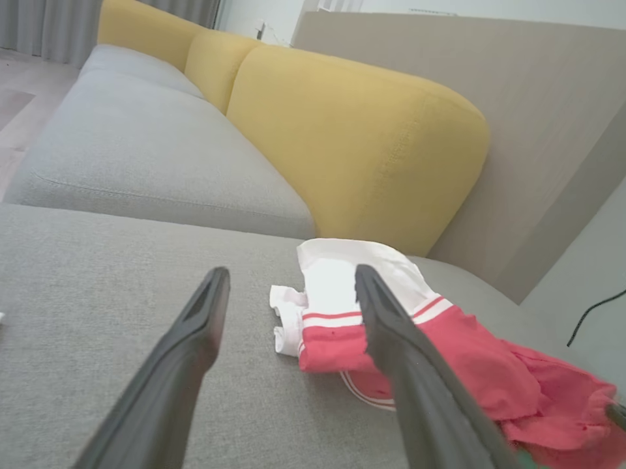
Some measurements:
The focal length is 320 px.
- farther target (the garment seen at x=490, y=378, the spot at x=266, y=155): The spot at x=266, y=155
- the beige panel seen at x=523, y=129 depth estimate: 75 cm
- distance camera to the spot at x=583, y=191: 73 cm
- measured depth of the spot at x=397, y=98: 67 cm
- range to the spot at x=261, y=228: 63 cm
- depth of the spot at x=159, y=55: 229 cm
